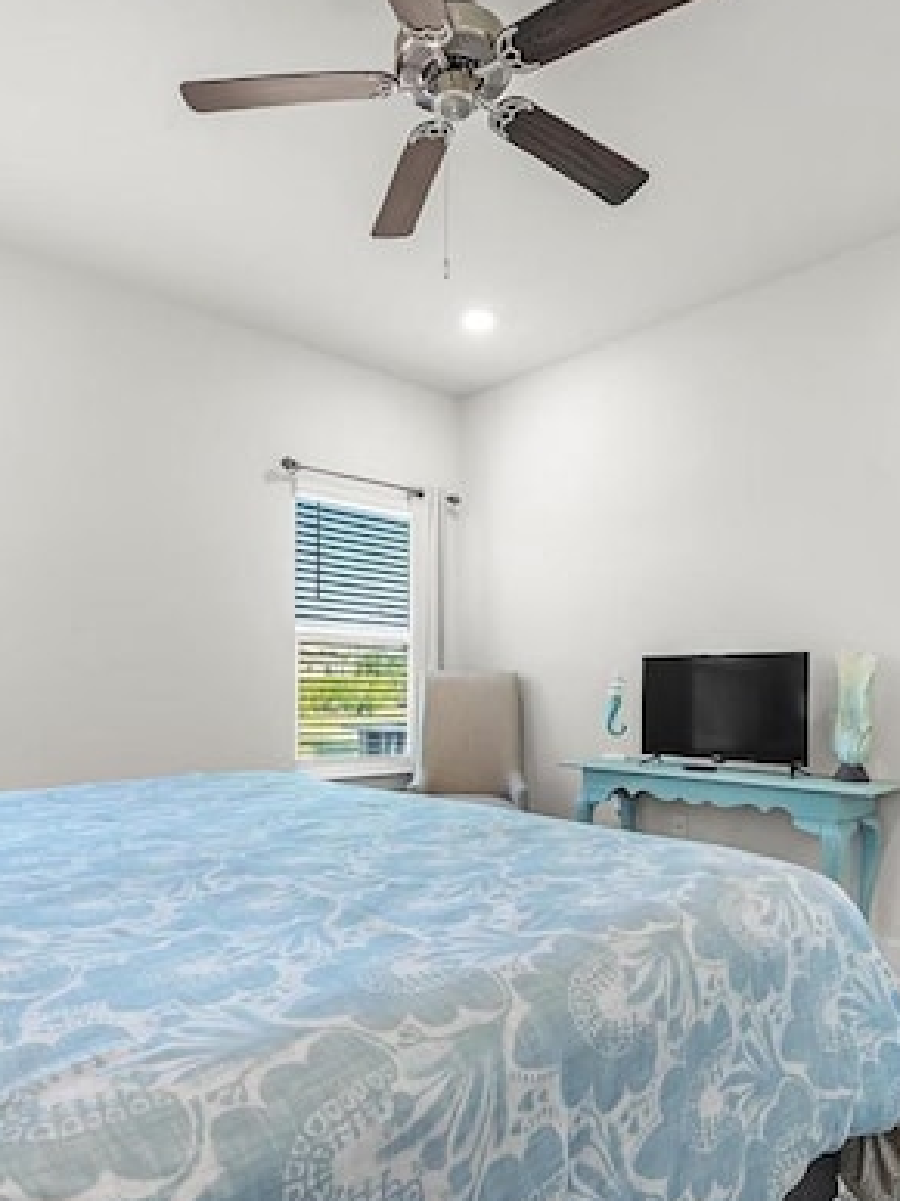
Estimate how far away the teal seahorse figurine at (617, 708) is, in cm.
404.7
